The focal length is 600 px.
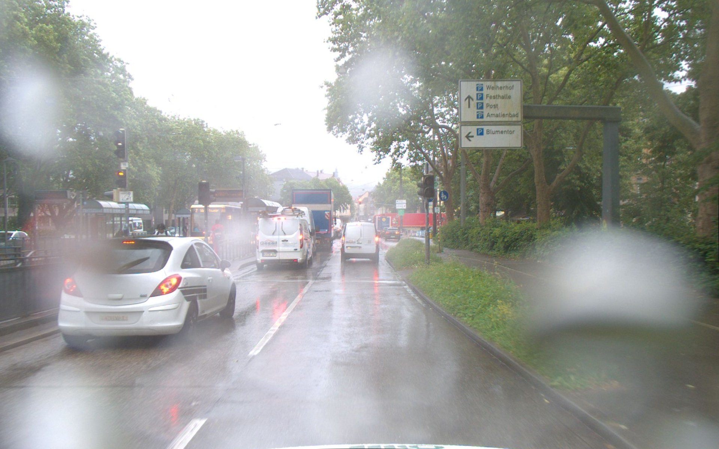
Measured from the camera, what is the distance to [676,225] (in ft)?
45.8

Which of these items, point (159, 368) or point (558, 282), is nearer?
point (159, 368)

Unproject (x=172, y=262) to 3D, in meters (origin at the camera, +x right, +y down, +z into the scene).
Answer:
(-2.55, 0.53, 8.00)

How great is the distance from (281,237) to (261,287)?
6.40ft

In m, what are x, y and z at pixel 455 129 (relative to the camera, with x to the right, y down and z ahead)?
(2.64, -2.55, 17.64)

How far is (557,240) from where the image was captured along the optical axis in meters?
21.0

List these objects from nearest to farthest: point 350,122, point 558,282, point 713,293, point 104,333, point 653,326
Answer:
point 104,333, point 653,326, point 713,293, point 558,282, point 350,122

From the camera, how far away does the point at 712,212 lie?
1257 centimetres

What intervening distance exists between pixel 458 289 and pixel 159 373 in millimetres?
6454

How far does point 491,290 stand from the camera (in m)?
11.8

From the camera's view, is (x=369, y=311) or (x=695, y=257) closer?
(x=695, y=257)

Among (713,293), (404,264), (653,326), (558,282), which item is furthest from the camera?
(404,264)

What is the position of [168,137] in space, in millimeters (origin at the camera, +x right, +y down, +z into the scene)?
(-24305, -9779, 74546)

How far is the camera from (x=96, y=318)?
24.7 feet

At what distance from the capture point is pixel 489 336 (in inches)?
337

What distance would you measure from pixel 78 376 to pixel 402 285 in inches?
447

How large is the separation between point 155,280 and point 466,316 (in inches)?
201

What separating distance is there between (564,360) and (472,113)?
11891 millimetres

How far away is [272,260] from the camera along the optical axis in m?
22.7

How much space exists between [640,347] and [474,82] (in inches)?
446

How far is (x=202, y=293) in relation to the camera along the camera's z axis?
8.43 metres

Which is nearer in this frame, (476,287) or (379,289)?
(476,287)

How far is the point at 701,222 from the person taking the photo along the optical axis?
41.9ft
